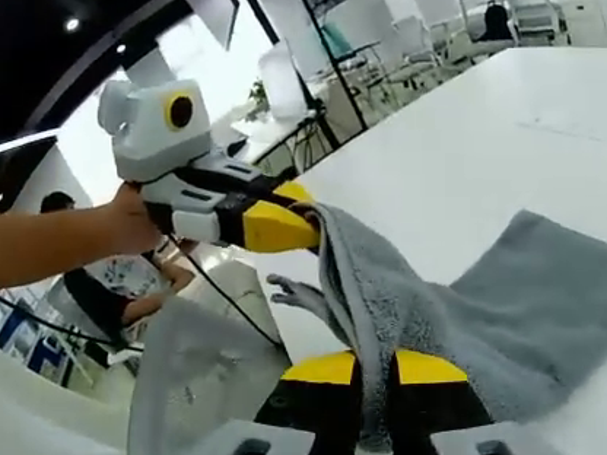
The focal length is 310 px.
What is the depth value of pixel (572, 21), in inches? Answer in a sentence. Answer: Pixel (572, 21) appears at a camera distance of 53.2 in.
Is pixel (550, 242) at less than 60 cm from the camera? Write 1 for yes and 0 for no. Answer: 1
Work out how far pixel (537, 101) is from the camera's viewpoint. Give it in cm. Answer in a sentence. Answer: In this image, the depth of pixel (537, 101) is roughly 49.4 cm.
